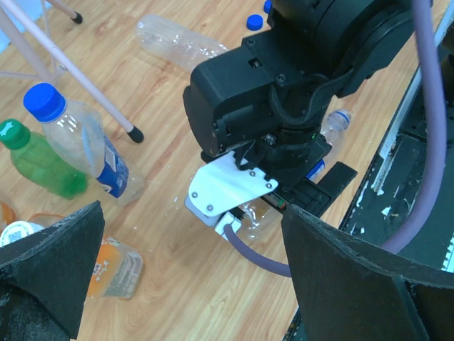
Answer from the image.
Query: First claim: the green bottle at (43,169) is not nearer the camera than the blue cap at (43,99). Second claim: the blue cap at (43,99) is not nearer the camera than the green bottle at (43,169). Which is mistaken, the second claim or the first claim?
Result: the second claim
Query: Which side of centre, left or right, is the only one the green bottle at (43,169) is absent from?
Result: right
Query: If depth keying removed only the more distant of the green bottle at (43,169) and the blue cap at (43,99), would the blue cap at (43,99) stay in the picture?
Result: yes
Query: Sliding a ruler held flat across the picture from its top edge downward, which of the blue cap at (43,99) or the green bottle at (43,169) does the ruler reach first?
Result: the blue cap
